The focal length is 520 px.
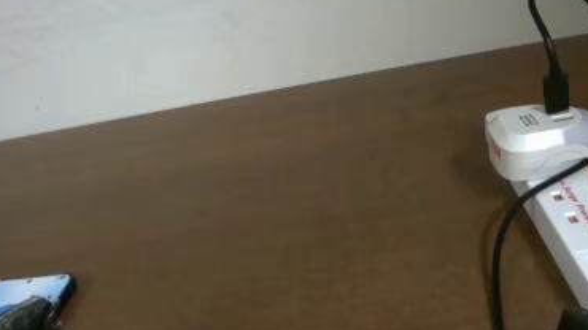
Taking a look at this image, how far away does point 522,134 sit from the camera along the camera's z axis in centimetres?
33.6

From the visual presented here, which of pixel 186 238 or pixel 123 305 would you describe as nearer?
pixel 123 305

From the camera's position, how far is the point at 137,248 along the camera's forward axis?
41.7 centimetres

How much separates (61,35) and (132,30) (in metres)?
0.084

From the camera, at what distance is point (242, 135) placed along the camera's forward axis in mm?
543

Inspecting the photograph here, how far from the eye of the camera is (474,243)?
1.120 feet

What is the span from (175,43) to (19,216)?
24.7 cm

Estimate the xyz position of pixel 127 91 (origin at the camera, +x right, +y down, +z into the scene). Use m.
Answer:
(-0.202, -0.090, 0.631)

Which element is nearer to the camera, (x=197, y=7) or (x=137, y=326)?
(x=137, y=326)

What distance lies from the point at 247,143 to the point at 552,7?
0.378 m

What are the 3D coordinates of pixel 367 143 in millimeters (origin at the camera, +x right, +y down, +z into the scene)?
(69, -20, 478)

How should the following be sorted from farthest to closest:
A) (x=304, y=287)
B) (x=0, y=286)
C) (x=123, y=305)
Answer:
(x=0, y=286) → (x=123, y=305) → (x=304, y=287)

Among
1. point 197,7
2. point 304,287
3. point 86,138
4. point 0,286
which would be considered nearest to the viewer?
point 304,287

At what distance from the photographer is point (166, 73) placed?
619mm

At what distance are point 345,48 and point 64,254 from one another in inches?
14.42

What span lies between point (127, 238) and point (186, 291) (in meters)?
0.096

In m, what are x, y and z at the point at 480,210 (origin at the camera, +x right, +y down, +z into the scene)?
(0.134, 0.032, 0.367)

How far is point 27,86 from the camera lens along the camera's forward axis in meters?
0.629

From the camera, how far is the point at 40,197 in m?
0.520

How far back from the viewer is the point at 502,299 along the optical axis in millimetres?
300

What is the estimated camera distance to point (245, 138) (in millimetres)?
534

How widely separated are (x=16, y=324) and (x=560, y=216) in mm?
304

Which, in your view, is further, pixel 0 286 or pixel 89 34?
pixel 89 34
